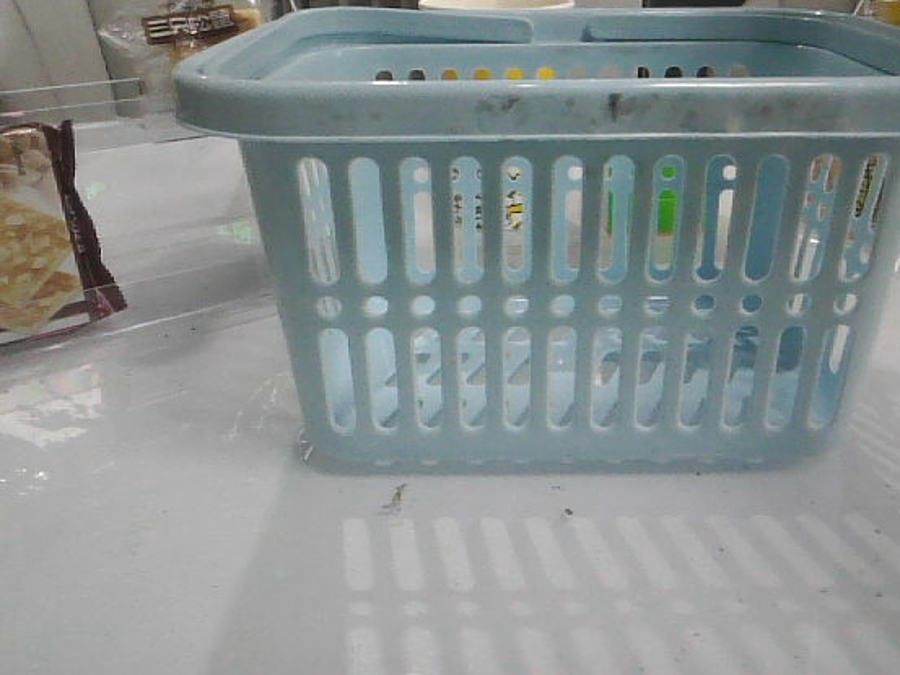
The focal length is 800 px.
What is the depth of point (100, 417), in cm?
41.1
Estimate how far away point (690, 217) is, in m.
0.31
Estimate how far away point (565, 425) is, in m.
0.35
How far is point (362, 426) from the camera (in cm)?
35.3
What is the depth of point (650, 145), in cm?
29.4
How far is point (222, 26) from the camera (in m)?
0.56
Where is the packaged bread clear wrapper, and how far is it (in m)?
(147, 31), 0.546 m
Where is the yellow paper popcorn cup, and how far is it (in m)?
(458, 4), 0.667 m
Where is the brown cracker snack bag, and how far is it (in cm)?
(54, 278), 47.2 cm
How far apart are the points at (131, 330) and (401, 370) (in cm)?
24.8
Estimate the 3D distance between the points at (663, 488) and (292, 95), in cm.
23.0
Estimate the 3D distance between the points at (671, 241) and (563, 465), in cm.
12.6
